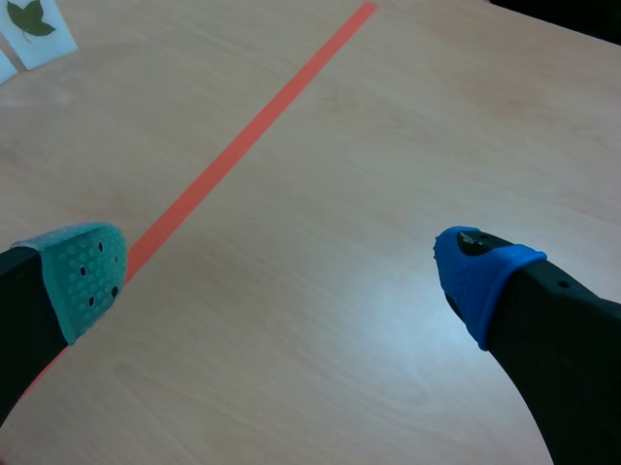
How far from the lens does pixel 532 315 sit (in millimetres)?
78

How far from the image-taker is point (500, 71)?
1.526ft

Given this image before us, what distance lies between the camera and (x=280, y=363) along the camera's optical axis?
0.284 m

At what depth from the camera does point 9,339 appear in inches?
2.97

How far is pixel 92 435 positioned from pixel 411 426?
22.0 cm

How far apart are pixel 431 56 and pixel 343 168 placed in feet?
0.715

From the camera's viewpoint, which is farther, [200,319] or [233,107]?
[233,107]

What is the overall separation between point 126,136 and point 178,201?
104 millimetres

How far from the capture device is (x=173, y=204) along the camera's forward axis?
1.143 feet

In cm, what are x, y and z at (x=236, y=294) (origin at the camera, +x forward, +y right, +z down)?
(30.9, -6.5, 5.2)

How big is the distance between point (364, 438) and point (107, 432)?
17.6 centimetres

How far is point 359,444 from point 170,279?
192mm

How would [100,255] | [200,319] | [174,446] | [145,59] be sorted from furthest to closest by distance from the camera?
[145,59] > [200,319] > [174,446] > [100,255]

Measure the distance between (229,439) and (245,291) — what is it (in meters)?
0.108

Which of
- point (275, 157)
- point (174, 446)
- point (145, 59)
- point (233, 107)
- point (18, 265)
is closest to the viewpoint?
point (18, 265)

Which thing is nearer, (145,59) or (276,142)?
(276,142)

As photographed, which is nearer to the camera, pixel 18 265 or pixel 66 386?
pixel 18 265

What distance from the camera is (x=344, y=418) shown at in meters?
0.267

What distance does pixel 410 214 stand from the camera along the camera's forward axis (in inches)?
13.97

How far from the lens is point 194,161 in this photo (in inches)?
14.74

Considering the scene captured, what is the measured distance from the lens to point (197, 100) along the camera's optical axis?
0.417 meters

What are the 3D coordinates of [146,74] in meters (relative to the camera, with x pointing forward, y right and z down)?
(0.434, -0.197, -0.181)

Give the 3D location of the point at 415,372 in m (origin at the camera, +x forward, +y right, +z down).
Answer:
(0.285, 0.075, 0.107)
